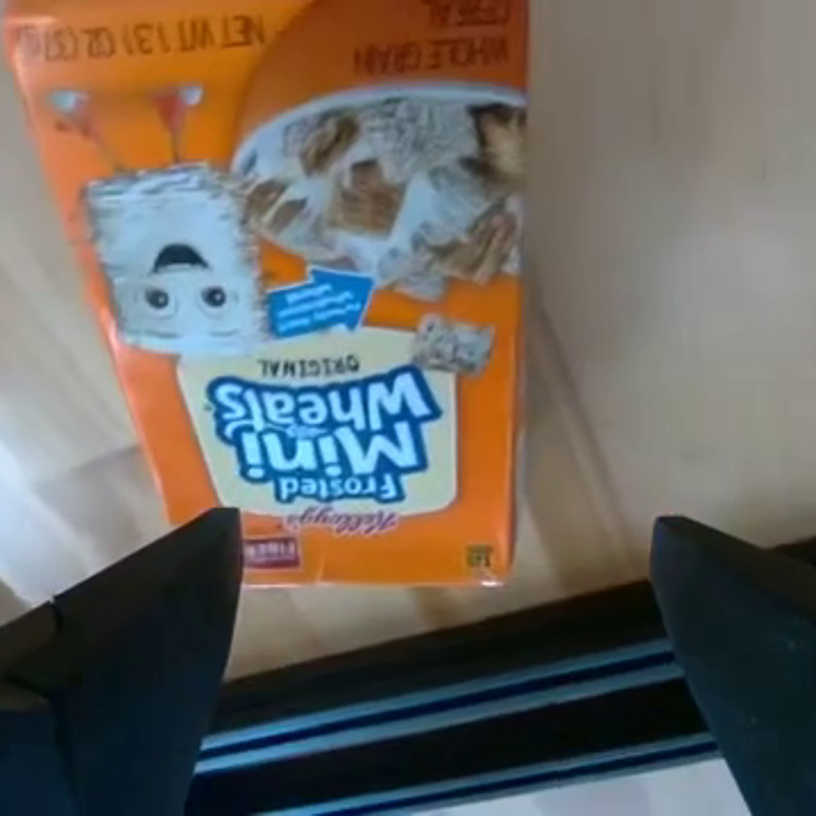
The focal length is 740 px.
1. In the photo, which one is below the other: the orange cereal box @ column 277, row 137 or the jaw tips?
the jaw tips
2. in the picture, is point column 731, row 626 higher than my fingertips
no
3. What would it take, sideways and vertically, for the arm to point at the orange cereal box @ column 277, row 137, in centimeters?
2.6 cm to the left; 5.7 cm up
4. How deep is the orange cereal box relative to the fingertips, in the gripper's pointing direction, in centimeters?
about 2.4 cm
